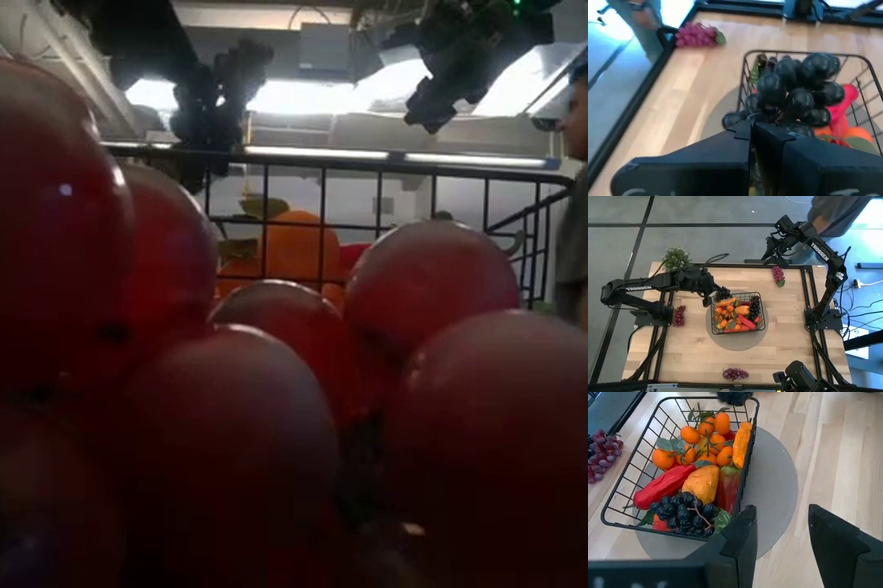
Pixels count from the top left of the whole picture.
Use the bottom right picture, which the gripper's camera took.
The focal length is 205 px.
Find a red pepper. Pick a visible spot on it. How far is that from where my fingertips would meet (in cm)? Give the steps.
Where the fingertips would meet: at (780, 517), depth ≈ 10.9 cm
Red pepper: at (663, 486), depth ≈ 37.9 cm
Ahead = object depth - fingertip depth = 37.9 - 10.9 = 27.0 cm
Right of the fingertips ≈ -19.3 cm
Down from the fingertips ≈ -1.1 cm
Total distance = sqrt(ahead^2 + right^2 + down^2) = sqrt(27.0^2 + (-19.3)^2 + (-1.1)^2) = 33.2 cm
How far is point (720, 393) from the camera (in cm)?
28.9
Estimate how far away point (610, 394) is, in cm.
204.1
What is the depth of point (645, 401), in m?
0.642
